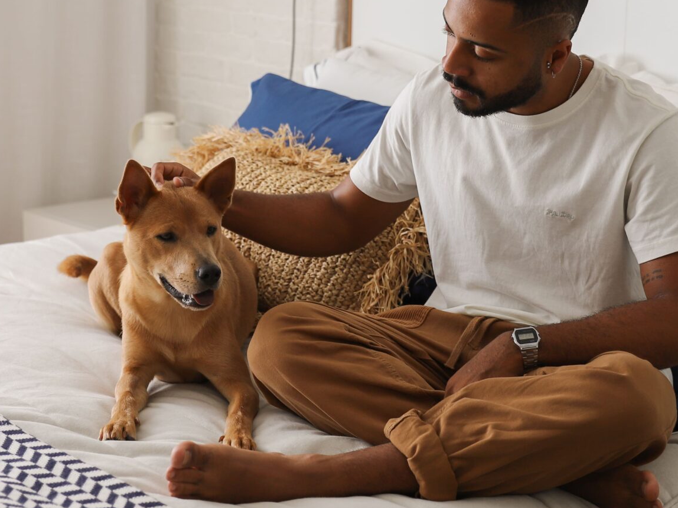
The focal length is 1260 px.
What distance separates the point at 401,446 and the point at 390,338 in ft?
1.11

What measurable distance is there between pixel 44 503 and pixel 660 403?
2.42 feet

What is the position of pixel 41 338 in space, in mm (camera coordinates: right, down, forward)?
(-488, 138, 2081)

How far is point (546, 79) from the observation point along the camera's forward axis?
5.70 ft

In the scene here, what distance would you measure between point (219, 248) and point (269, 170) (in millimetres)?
365

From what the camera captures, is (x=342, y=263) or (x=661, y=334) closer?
(x=661, y=334)

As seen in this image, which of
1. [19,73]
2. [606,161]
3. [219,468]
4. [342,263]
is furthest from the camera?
[19,73]

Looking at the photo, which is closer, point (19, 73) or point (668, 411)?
point (668, 411)

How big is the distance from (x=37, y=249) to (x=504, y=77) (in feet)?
4.13

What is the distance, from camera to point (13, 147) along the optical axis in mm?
3727

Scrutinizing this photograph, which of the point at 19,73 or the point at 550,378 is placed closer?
the point at 550,378

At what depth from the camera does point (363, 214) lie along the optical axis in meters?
2.06

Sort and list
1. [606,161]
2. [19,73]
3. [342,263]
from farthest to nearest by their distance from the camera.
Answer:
[19,73] > [342,263] > [606,161]

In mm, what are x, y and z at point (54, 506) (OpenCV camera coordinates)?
(-318, 281, 1431)

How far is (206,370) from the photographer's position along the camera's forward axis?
1.88m

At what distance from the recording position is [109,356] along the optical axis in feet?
6.67

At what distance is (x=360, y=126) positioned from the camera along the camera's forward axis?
2.45 m

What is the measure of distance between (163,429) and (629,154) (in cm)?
74

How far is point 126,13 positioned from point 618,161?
96.5 inches

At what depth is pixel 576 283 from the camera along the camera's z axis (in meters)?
1.79

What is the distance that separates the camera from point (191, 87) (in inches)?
152

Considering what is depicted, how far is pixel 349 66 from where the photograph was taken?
287cm

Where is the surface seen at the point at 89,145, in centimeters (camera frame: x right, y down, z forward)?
(-77, -34, 387)
